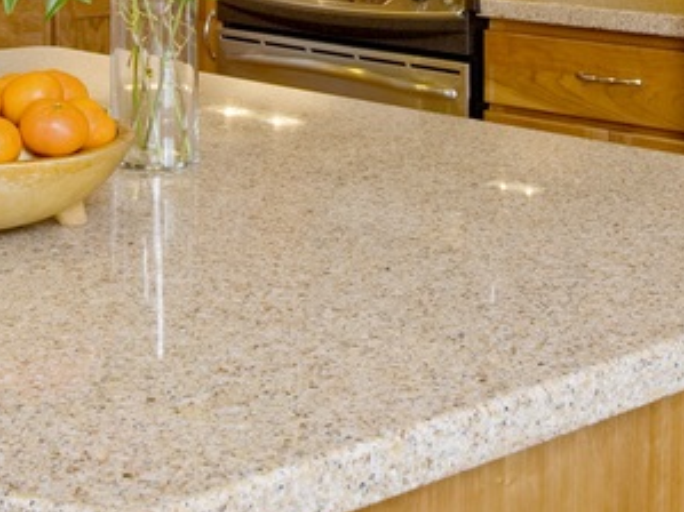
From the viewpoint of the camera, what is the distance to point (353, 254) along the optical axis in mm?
1703

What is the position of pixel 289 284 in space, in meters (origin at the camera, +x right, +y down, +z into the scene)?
(-0.04, 0.02, 1.60)

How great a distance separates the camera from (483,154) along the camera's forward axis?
218cm

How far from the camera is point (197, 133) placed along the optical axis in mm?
2089

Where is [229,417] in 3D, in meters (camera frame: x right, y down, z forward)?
(-0.07, 0.10, 1.25)

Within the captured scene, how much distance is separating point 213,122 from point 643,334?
103cm

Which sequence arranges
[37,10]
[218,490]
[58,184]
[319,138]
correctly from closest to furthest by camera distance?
[218,490]
[58,184]
[319,138]
[37,10]

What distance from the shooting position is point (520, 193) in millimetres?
1961

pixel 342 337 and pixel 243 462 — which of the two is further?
pixel 342 337

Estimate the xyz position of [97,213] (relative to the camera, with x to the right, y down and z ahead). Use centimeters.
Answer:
(-23, -4, 187)

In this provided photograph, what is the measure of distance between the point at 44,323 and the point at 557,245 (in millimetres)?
479

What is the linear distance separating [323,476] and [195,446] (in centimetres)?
8

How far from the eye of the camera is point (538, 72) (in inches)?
145

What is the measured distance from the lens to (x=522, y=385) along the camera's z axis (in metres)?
1.32

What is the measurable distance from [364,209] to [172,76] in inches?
10.7

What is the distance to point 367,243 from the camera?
5.73 feet

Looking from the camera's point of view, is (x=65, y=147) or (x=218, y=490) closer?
(x=218, y=490)

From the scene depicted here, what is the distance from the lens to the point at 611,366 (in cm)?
138

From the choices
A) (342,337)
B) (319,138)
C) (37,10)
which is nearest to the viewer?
(342,337)

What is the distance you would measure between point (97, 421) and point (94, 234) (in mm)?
564

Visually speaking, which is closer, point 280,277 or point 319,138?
point 280,277

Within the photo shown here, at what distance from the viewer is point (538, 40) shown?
3.68 meters

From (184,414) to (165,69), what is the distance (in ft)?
2.67
